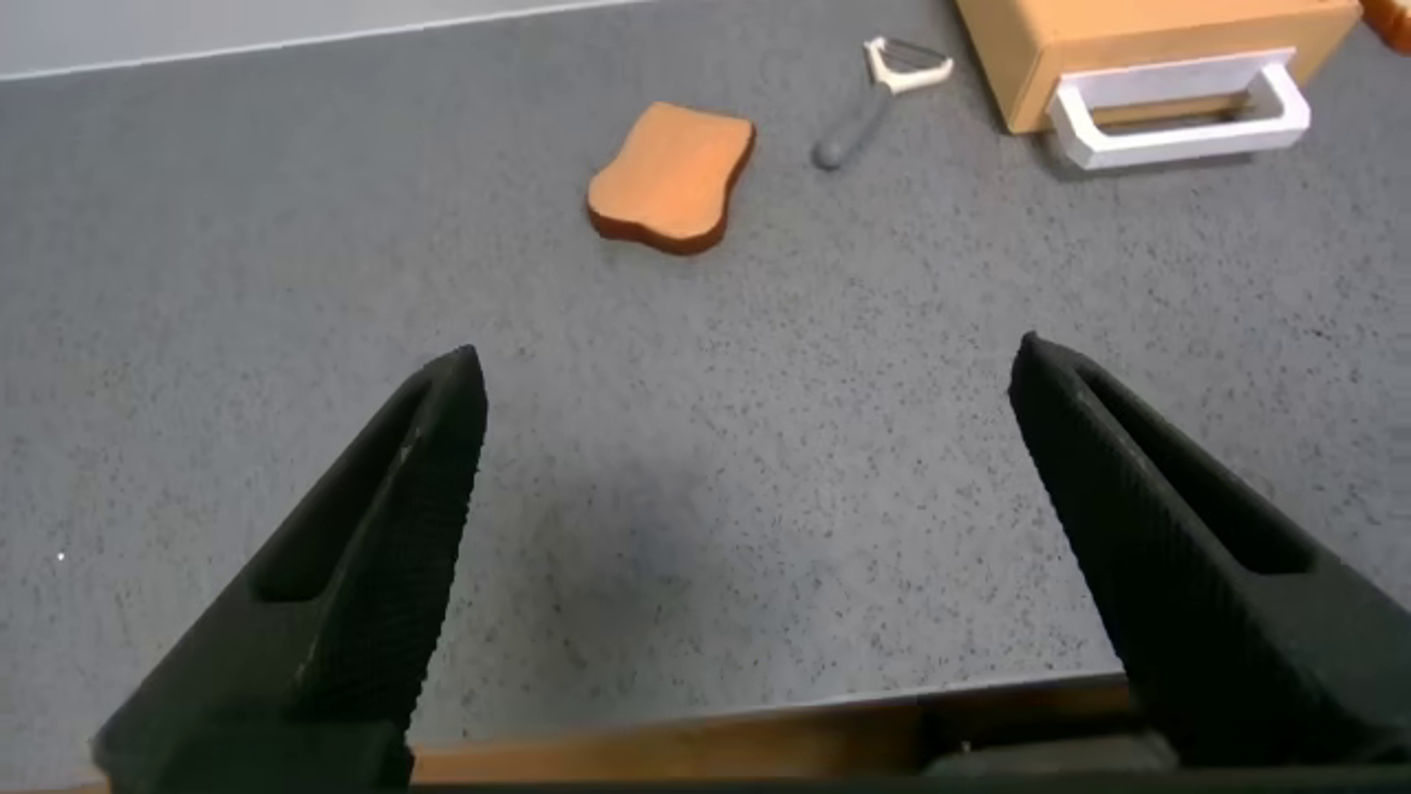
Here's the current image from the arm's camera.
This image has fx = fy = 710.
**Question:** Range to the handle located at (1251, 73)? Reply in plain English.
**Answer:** Depth: 0.461 m.

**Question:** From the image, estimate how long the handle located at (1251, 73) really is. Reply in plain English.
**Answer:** I'd guess 0.151 m.

